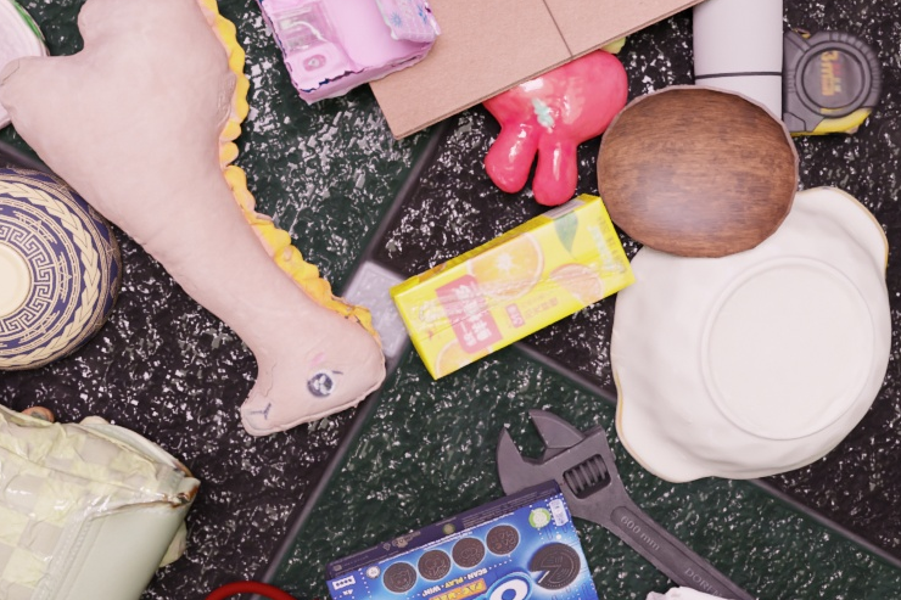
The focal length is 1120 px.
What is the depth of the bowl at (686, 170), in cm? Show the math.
Endpoints: (597, 170), (798, 170)
Real size ~ 11.7 cm
Apparent size = 798 - 597 = 201 px
Depth = focal length * real size / apparent size = 1120 * 11.7 / 201 = 65.2 cm
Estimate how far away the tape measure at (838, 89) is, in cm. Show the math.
Endpoints: (830, 31), (830, 134)
Real size ~ 6.3 cm
Apparent size = 134 - 31 = 103 px
Depth = focal length * real size / apparent size = 1120 * 6.3 / 103 = 68.5 cm
